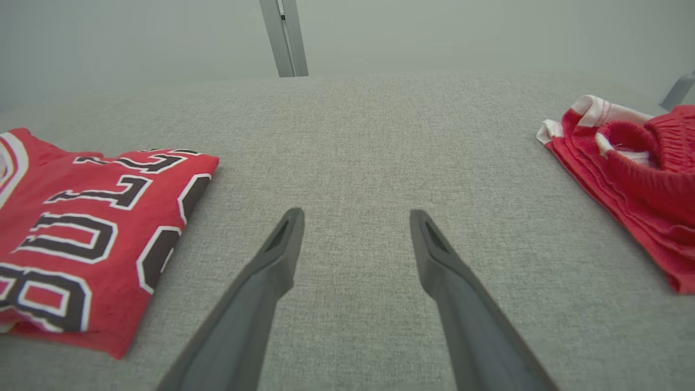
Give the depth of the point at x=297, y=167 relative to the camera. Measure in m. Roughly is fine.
approx. 0.21 m
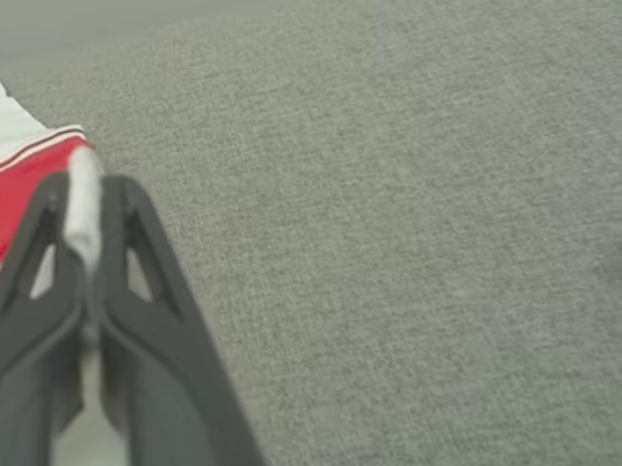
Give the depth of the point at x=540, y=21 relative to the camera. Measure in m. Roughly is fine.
approx. 0.33 m
